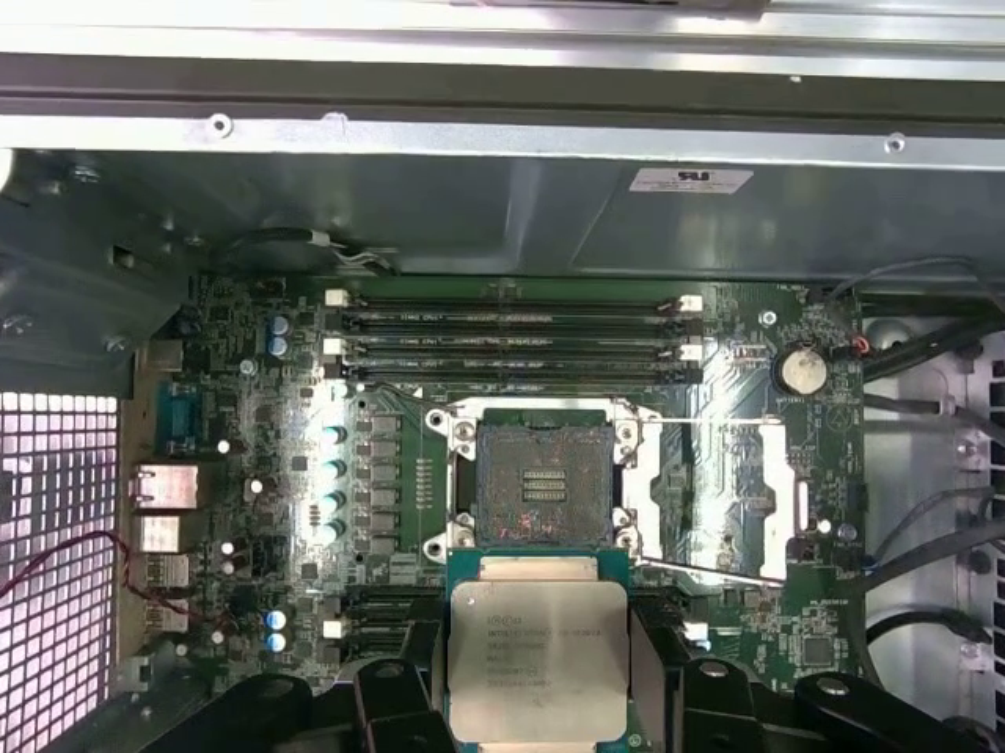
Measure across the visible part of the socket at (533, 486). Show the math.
True span ≈ 5.9 cm
Endpoints: (476, 486), (613, 486)
Apparent span = 613 - 476 = 137 px
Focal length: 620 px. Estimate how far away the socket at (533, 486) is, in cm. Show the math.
Distance from the camera = focal length * true span / apparent span = 620 * 5.9 / 137 = 26.7 cm
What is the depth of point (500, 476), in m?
0.269
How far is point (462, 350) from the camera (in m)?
0.272
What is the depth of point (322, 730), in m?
0.096
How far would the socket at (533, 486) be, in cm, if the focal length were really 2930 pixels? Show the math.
Distance from the camera = focal length * true span / apparent span = 2930 * 5.9 / 137 = 126.2 cm
